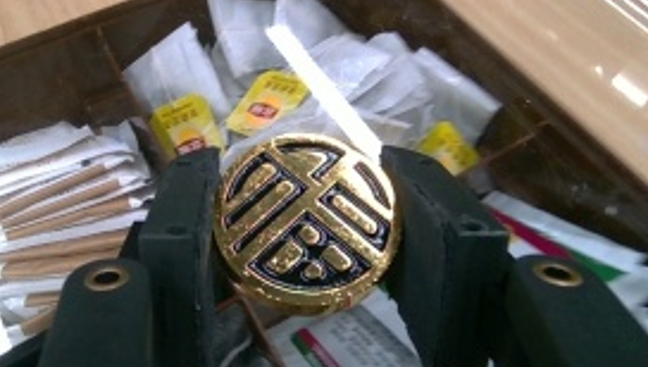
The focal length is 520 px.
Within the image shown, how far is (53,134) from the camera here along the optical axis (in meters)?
0.197

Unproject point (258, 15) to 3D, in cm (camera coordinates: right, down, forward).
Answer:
(-2.9, -7.4, 22.4)

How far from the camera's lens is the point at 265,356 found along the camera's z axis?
0.146 m

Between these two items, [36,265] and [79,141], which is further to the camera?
[79,141]

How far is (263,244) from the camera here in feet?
0.290

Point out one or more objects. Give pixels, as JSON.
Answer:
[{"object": "clear lid", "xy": [584, 67]}]

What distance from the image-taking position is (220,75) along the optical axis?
20.9cm

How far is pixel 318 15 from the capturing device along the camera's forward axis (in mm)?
238

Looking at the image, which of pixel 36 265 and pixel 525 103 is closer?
pixel 36 265

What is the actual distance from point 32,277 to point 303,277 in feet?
0.365

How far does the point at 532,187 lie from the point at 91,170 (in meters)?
0.165

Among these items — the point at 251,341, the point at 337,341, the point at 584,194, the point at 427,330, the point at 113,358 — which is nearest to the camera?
the point at 113,358

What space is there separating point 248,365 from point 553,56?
24.0 centimetres

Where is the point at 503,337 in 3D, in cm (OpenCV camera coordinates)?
(2.4, 2.1, 7.7)

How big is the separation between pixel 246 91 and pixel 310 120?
0.041 metres

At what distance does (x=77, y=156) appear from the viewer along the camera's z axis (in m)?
0.187

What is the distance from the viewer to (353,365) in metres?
0.161

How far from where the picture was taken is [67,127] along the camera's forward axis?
0.201 metres
